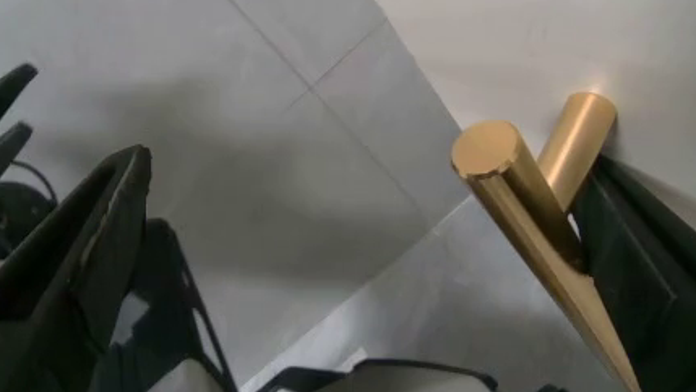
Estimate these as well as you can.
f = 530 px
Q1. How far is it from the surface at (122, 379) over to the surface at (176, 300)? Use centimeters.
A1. 10 cm

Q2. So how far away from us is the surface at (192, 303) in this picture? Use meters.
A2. 0.61 m

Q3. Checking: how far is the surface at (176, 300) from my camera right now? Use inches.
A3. 24 in

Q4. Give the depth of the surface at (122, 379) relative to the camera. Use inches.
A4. 22 in

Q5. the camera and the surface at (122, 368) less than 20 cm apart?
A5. No

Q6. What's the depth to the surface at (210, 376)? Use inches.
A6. 22 in

